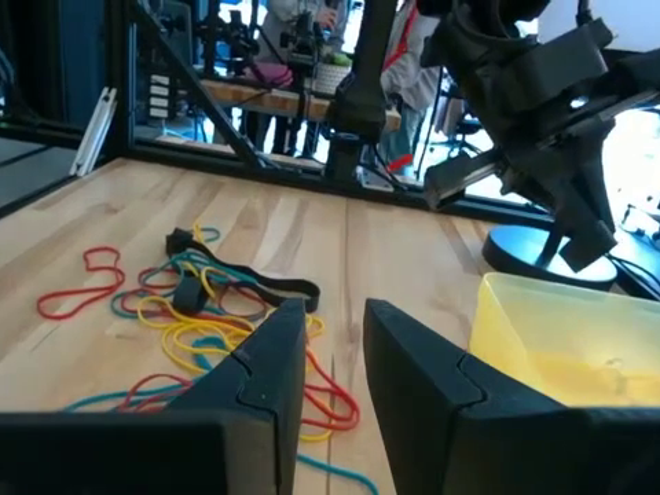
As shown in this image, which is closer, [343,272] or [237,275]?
[237,275]

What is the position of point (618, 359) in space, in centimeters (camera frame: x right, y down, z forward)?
(25.7, 10.0, 41.8)

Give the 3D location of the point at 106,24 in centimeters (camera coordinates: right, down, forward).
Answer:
(-32.6, -32.6, 62.8)

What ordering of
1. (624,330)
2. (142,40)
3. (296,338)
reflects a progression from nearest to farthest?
(296,338) < (624,330) < (142,40)

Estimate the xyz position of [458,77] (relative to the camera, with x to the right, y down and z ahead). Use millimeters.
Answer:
(100, -133, 357)

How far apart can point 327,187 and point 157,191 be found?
25.9 centimetres

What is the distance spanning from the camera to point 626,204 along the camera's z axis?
3.883 meters

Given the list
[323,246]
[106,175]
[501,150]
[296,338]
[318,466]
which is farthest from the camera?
[106,175]

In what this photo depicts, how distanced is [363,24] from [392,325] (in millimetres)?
613

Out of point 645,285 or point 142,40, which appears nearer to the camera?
point 645,285

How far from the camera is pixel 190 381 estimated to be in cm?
29.9

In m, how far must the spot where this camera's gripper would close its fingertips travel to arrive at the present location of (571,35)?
0.262

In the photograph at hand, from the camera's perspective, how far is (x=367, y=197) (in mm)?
721

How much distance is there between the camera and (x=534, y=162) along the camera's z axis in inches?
12.75

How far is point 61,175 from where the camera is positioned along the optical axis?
59.5cm

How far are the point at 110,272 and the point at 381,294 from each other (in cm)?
26.1

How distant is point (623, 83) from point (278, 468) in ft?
1.174

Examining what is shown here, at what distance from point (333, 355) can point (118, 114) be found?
55.1cm

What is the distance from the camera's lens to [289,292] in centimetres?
42.2

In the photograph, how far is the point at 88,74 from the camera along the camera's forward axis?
9.108 ft

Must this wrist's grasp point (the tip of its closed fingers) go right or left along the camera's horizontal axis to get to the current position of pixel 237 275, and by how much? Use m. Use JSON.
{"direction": "left", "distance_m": 0.091}

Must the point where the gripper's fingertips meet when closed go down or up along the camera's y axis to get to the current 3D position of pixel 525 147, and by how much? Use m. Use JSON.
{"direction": "up", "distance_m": 0.088}

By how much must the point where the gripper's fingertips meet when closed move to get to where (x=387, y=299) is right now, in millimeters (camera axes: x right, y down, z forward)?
(53, 33, 344)

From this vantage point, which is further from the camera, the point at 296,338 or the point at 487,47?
the point at 487,47

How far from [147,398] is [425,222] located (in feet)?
1.616

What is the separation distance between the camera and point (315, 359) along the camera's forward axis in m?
0.349

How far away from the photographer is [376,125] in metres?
0.675
